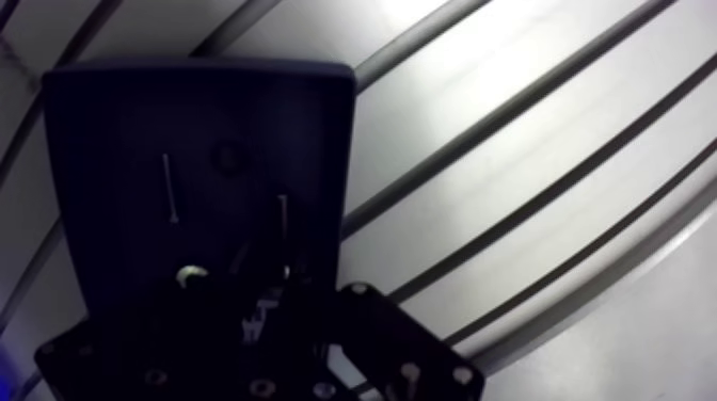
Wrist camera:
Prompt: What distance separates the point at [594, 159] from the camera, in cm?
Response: ~18.3 centimetres

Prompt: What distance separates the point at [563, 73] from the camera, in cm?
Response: ~16.4 centimetres

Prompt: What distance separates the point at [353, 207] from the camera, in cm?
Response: ~18.6 centimetres

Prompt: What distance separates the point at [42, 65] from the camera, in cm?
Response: ~14.4 centimetres

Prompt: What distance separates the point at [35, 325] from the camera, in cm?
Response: ~21.9 centimetres

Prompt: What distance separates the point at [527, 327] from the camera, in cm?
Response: ~22.6 centimetres

